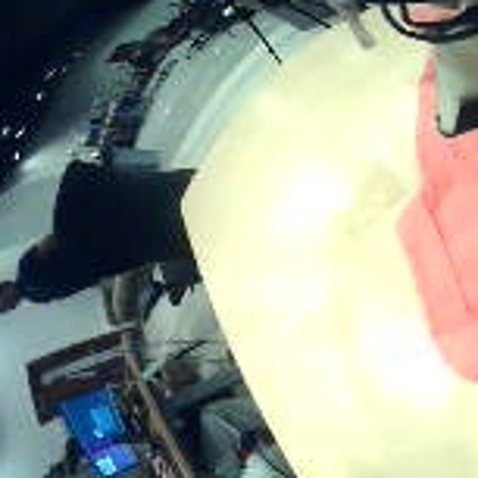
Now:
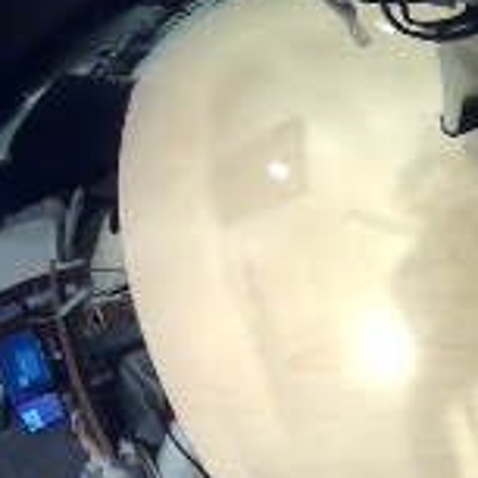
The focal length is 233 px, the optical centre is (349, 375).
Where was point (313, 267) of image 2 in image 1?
[365, 374]
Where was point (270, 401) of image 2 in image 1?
[350, 431]
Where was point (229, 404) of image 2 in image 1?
[325, 435]
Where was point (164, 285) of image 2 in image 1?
[277, 375]
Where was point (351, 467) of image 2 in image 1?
[393, 459]
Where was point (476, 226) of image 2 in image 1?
[424, 356]
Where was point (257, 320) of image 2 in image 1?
[341, 395]
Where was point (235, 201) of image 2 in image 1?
[322, 341]
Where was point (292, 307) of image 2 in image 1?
[357, 389]
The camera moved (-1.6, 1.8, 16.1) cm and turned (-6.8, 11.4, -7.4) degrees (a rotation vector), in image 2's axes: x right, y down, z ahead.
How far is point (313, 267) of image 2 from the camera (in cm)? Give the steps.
Match in image 1: (365, 374)
Lens distortion: too large to triangulate
Depth ≈ 10.5 cm
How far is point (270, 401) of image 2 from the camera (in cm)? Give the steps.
Match in image 1: (350, 431)
Lens distortion: small
Without the rotation = (350, 431) rotated by (6.8, -11.4, 7.4) degrees = (298, 400)
Disparity in x = 298 − 270 = 28 px
Pixels from centre = 298 − 349 = -51 px
Depth = (focal length × move right − pixels from centre × move ahead) ÷ disparity = (233 × (-1.6) − (-51) × 16.1) ÷ 28 = (-372.8 − (-821.1)) ÷ 28 = 448.3 ÷ 28 = 16.0 cm
